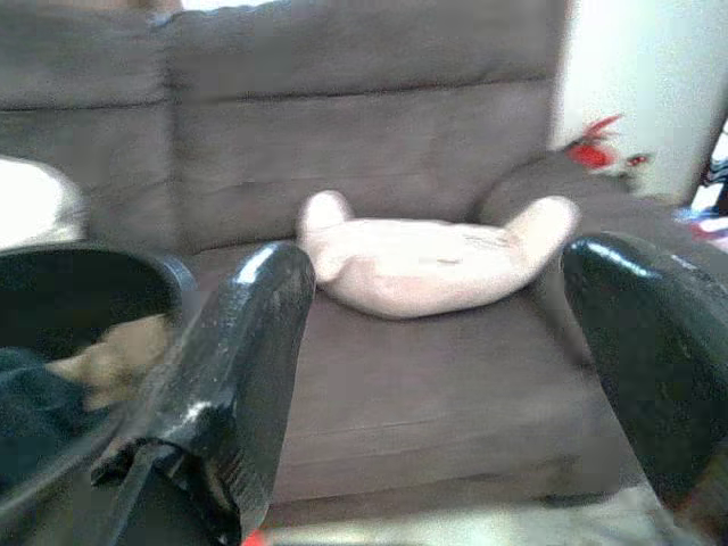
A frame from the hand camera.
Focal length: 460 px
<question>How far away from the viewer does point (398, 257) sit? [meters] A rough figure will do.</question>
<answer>roughly 0.73 meters</answer>
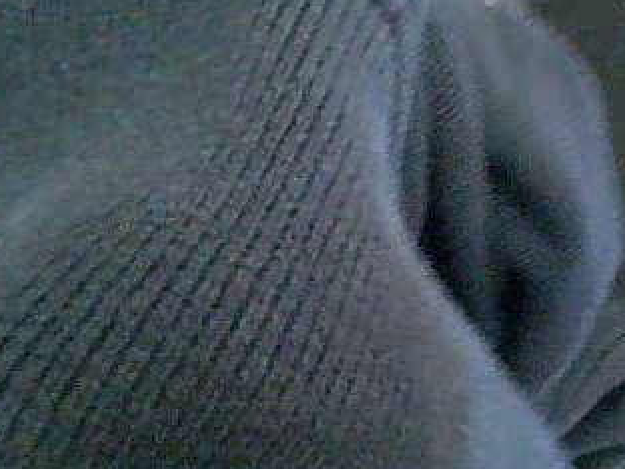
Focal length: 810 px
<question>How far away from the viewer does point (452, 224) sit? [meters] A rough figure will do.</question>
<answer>roughly 0.10 meters</answer>
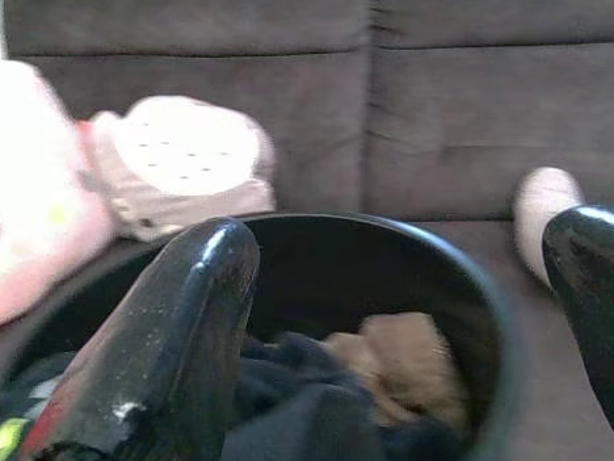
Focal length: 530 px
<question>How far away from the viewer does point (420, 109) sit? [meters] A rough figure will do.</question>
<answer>roughly 0.96 meters</answer>
